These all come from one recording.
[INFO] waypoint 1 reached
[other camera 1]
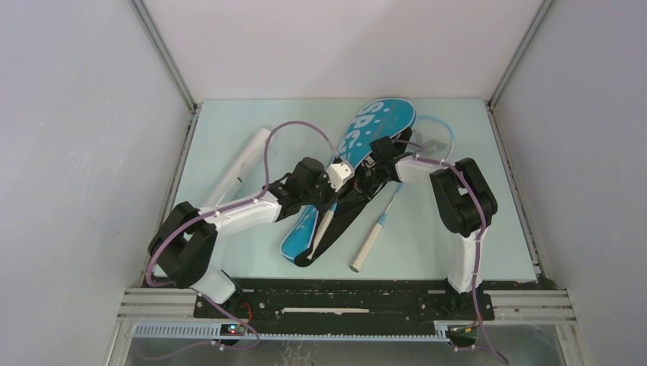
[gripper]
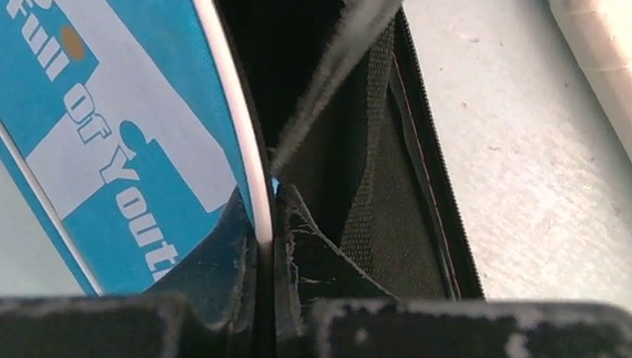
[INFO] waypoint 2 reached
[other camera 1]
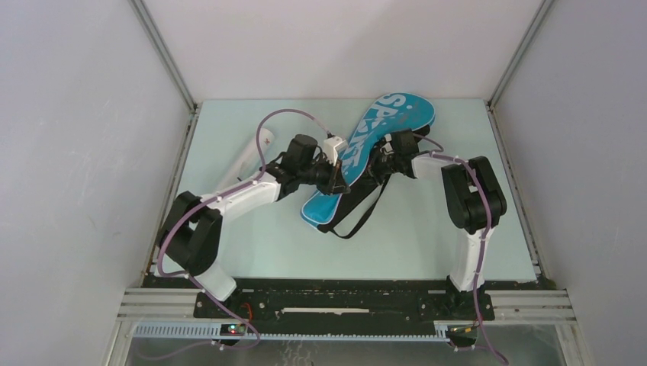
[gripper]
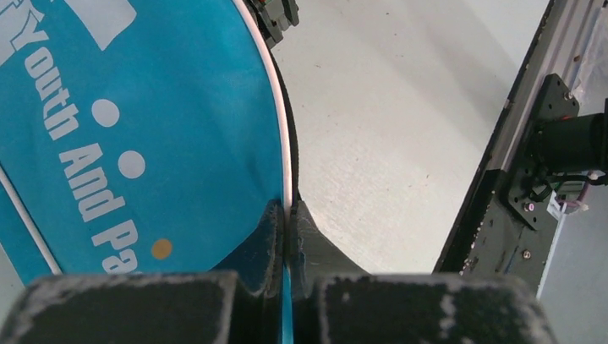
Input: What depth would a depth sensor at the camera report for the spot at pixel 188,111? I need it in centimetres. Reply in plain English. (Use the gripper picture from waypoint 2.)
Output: That's 14.9cm.
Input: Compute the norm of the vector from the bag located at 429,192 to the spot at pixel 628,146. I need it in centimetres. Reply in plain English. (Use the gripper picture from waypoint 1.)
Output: Somewhere around 7.7cm.
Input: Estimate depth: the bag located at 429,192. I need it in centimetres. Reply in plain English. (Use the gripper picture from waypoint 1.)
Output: 22.7cm.
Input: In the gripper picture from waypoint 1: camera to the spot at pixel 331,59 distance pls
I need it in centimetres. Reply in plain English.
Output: Somewhere near 12.5cm.
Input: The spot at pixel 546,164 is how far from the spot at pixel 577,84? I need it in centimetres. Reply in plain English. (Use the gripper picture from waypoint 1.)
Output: I'd say 3.5cm.
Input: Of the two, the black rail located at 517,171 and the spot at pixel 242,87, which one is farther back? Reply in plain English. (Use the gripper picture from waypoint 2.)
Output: The black rail located at 517,171 is deeper.
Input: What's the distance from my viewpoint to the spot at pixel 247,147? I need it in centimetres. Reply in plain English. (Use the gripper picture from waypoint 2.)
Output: Around 14.2cm.
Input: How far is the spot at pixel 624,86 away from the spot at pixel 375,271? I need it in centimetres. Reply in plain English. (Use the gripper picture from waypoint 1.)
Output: They're about 11.6cm apart.
